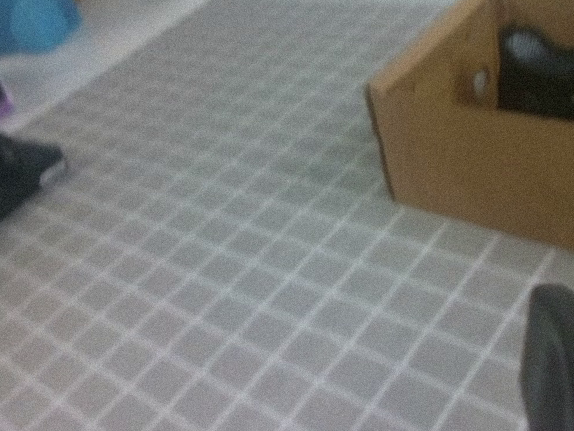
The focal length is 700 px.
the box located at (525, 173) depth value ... 0.538 metres
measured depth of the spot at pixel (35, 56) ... 1.234 metres
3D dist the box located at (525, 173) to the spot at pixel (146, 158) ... 0.476 metres
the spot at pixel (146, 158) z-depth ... 0.855 metres
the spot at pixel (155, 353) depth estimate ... 0.594 metres
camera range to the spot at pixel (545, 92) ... 0.661 metres
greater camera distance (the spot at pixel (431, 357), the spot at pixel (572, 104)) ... the spot at pixel (572, 104)
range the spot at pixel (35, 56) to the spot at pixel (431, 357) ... 0.977 metres
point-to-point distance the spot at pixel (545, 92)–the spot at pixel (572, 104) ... 0.029 metres
